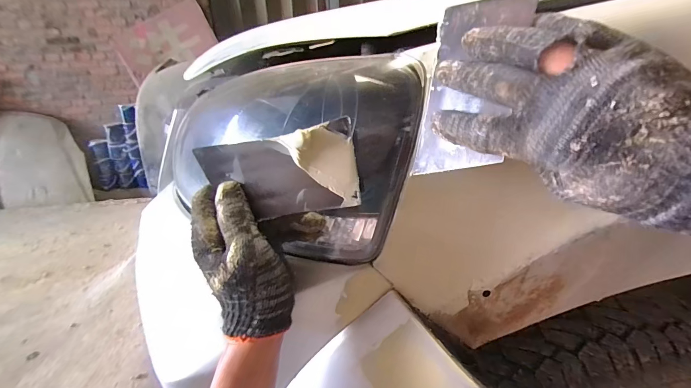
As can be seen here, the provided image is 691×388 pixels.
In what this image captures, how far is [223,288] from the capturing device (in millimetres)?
230

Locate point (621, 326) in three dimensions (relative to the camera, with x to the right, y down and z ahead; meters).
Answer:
(0.353, 0.170, 0.398)

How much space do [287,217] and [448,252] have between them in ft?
0.478

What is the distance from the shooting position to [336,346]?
11.95 inches

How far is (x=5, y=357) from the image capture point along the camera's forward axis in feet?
2.621

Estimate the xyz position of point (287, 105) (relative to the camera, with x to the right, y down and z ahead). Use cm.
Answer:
(-7.1, -10.9, 38.1)

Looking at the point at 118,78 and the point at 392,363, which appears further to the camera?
the point at 118,78

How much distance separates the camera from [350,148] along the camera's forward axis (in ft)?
0.815

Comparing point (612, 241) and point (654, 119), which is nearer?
point (654, 119)

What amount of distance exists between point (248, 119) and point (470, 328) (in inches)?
13.85

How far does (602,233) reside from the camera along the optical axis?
0.891 feet

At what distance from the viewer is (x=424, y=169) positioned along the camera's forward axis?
0.254 m

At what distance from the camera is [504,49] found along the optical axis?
0.193 m

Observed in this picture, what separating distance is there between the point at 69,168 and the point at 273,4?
61.60 inches

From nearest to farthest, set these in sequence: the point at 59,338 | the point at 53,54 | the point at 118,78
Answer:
the point at 59,338, the point at 53,54, the point at 118,78

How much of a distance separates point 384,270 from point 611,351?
12.64 inches

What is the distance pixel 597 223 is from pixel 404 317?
0.186 meters

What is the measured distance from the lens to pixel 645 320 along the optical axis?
40.2 centimetres

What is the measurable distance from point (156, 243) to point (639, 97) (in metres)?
0.655

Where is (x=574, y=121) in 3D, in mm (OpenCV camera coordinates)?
(122, -39, 165)

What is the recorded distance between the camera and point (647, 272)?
0.968ft

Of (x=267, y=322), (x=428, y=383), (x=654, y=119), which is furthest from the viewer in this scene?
(x=428, y=383)

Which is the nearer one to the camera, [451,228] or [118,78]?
[451,228]
